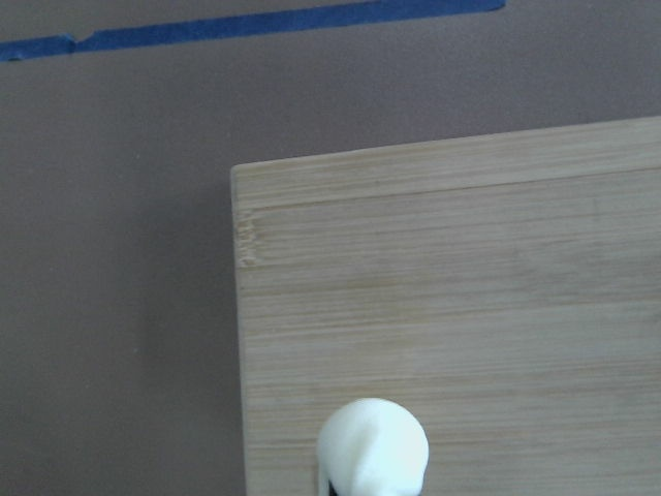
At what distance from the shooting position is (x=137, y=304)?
21.0 cm

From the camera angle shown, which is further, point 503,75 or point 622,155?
point 503,75

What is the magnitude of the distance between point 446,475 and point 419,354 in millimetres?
44

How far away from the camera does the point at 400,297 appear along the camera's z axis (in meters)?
0.18

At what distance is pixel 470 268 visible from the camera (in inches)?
6.94

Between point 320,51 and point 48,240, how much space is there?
0.15 metres

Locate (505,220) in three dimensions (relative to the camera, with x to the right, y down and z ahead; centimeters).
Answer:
(6.4, -1.0, 17.7)

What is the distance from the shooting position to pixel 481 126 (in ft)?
0.65

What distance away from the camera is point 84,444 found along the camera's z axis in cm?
20.7

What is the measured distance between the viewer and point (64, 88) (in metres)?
0.22

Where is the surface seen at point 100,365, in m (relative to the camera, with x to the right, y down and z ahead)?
(-0.101, 0.052, 0.209)

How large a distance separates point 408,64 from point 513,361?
12.8 cm

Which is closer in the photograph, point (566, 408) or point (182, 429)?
point (566, 408)

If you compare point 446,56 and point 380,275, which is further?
point 446,56

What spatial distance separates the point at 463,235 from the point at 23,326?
19.6 cm

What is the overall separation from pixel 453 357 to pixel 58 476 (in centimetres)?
17.7

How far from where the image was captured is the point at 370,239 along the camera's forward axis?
182 mm

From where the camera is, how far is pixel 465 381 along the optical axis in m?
0.17

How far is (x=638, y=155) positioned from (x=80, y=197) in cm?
23.1

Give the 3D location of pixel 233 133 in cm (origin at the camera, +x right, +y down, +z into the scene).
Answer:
(-4.3, -5.0, 21.2)

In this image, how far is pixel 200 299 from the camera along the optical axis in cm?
20.6
